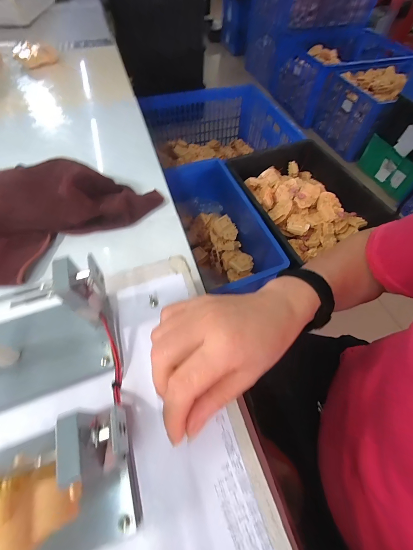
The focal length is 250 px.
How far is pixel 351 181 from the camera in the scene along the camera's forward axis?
0.90m

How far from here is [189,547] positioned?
17.1 cm

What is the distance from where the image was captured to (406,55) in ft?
5.57

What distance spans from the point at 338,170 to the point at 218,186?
1.508 feet

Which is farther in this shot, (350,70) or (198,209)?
(350,70)

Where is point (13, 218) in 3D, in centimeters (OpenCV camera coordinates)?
(-25.3, -7.7, 32.8)

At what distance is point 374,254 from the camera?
0.27 m

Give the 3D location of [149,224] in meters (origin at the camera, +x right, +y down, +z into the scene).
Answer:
(-0.088, -0.081, 0.384)

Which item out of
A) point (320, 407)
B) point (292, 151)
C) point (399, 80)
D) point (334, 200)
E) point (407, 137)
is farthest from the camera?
point (399, 80)

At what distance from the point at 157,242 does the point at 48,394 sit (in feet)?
0.73

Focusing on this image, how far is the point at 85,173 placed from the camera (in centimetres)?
35.3

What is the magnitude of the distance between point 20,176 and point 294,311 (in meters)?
0.40

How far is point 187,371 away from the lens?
0.570 ft

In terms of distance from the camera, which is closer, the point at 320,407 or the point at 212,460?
the point at 212,460

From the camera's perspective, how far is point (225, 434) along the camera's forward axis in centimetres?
19.8

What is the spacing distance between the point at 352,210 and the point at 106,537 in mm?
1045

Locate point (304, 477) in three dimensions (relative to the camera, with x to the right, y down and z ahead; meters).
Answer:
(0.133, 0.269, 0.368)

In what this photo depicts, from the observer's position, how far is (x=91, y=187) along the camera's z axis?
0.35 metres

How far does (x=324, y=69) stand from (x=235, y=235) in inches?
61.62

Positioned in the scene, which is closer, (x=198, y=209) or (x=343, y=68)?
(x=198, y=209)

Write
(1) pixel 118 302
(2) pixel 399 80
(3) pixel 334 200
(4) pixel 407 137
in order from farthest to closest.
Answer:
(2) pixel 399 80 → (4) pixel 407 137 → (3) pixel 334 200 → (1) pixel 118 302

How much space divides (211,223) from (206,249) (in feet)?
0.39

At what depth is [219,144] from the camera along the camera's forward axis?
147.8 centimetres
